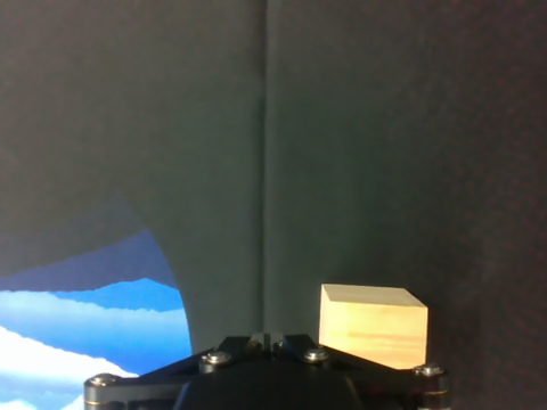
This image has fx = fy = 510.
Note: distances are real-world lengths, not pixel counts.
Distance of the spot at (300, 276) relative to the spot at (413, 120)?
0.139 meters.
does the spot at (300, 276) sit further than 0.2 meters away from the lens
Yes.
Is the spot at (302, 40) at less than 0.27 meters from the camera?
No.
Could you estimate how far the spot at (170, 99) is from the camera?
0.373 meters.
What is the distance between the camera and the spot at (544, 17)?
0.368 meters.
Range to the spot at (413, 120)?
0.371 meters.
